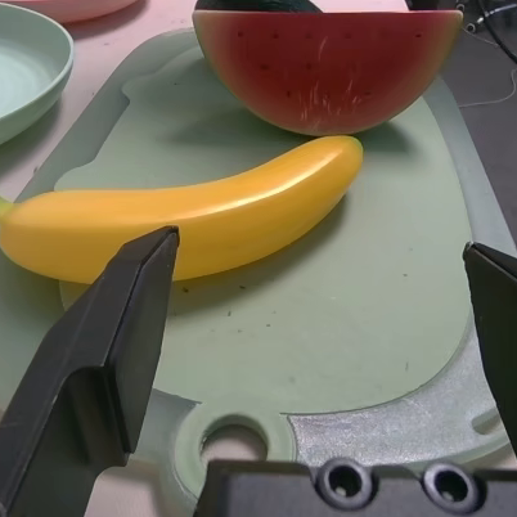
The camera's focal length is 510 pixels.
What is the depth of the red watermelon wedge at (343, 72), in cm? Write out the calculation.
Real span ≈ 11.5 cm
Edges: (216, 72), (436, 72)
Span in the image = 436 − 216 = 220 px
Depth = focal length × real span ÷ span in the image = 510 × 11.5 ÷ 220 = 26.7 cm
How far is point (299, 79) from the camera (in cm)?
25.4
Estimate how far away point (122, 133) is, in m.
0.277
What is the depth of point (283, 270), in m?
0.208
